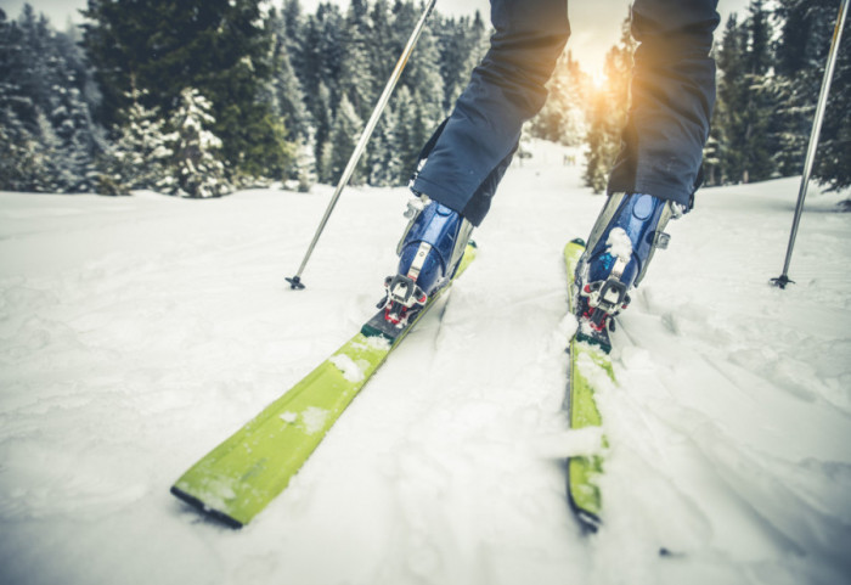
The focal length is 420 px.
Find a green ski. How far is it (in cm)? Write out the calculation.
Pixel: (288, 427)
Edges: (201, 510), (473, 254)
Size in pixels = sqrt((473 - 201)**2 + (510 - 254)**2) = 374 px
True size ~ 75.0 cm
Distance from the camera = focal length * true size / size in pixels = 420 * 75.0 / 374 = 84.2 cm
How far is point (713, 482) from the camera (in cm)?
77.3
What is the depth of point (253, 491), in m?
0.75
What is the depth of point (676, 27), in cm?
117.9
